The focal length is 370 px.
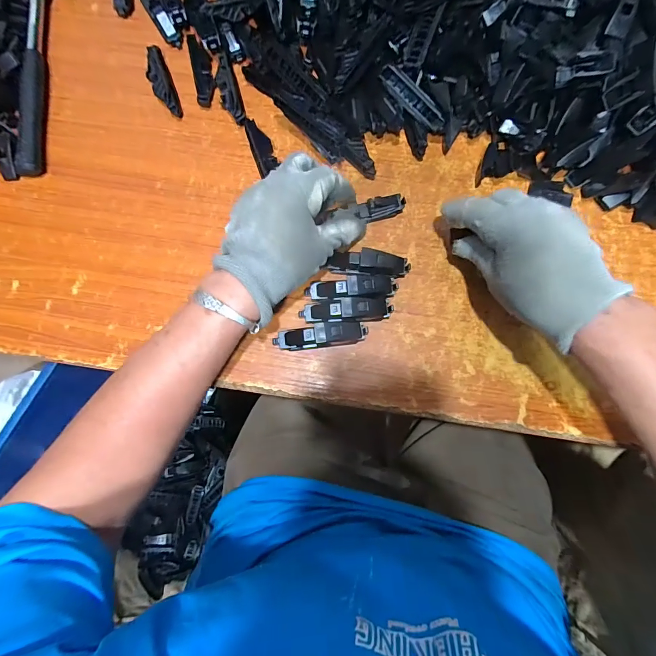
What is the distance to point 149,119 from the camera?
0.374 metres

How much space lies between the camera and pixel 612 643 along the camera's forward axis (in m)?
0.382

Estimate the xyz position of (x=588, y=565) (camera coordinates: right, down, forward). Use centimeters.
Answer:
(30.7, 28.1, 43.1)

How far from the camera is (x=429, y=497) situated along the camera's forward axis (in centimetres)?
40.6

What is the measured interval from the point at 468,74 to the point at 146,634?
1.576 ft

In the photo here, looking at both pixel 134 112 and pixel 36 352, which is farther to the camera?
pixel 134 112

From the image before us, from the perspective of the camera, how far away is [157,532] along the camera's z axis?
0.697 m

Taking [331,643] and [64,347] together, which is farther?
[64,347]

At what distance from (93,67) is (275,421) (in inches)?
16.77

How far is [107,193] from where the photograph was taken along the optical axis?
359mm

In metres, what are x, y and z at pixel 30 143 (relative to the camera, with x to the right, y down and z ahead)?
(-0.294, -0.182, 0.360)

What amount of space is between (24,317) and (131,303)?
97 millimetres

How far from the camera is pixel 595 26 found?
30.2cm

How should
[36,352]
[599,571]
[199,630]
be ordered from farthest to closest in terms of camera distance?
1. [599,571]
2. [36,352]
3. [199,630]

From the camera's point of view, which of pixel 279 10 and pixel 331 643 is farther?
pixel 279 10

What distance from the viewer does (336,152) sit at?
0.348 meters

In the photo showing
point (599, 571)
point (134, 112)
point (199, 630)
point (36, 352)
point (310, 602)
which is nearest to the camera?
point (199, 630)

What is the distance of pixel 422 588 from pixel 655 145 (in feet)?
1.362

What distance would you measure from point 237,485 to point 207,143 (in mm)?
377

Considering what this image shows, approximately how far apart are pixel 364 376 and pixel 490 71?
0.311 metres

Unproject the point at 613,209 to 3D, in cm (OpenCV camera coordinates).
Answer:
(27.1, -11.3, 34.7)

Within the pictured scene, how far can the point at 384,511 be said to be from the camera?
14.89 inches

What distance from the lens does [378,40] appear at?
0.341m
